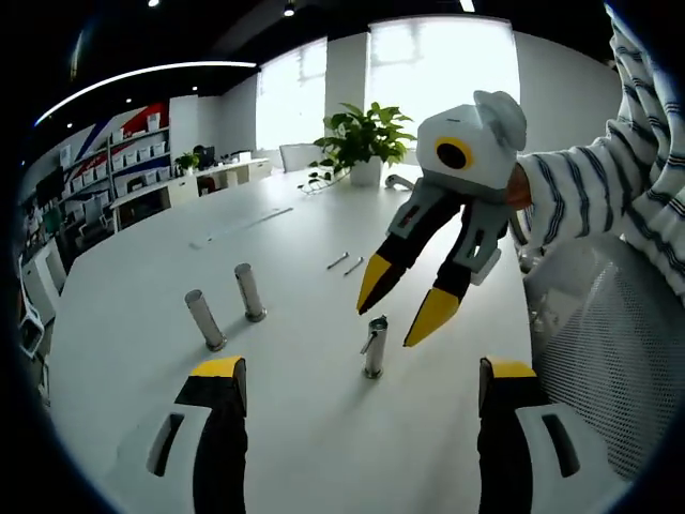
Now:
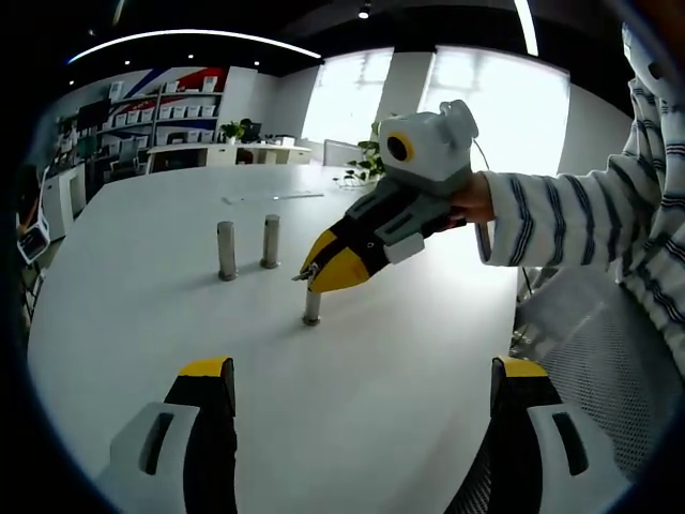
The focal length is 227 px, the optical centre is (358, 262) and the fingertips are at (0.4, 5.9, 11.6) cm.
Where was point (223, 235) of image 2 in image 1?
[195, 308]
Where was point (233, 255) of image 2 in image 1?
[213, 321]
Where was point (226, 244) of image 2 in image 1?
[201, 314]
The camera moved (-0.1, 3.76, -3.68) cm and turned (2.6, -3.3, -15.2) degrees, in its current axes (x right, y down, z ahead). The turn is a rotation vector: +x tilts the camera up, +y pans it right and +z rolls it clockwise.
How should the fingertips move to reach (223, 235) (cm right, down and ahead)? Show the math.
Match in image 1: (195, 308)
Lens distortion: too large to triangulate
Depth ≈ 20.4 cm
Right of the camera ≈ -14.1 cm
Down from the camera ≈ -2.8 cm
From the fingertips = (right, down, depth) - fingertips = (-14.1, -2.8, 20.4) - (0.4, 5.9, 11.6) = (-14.5, -8.7, 8.8) cm
Would closing now pinch that exact spot? no
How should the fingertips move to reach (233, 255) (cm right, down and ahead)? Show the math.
Match in image 1: (213, 321)
Lens distortion: too large to triangulate
Depth ≈ 22.6 cm
Right of the camera ≈ -14.0 cm
Down from the camera ≈ -0.7 cm
From the fingertips = (right, down, depth) - fingertips = (-14.0, -0.7, 22.6) - (0.4, 5.9, 11.6) = (-14.4, -6.6, 11.0) cm
Would closing now pinch that exact spot? no
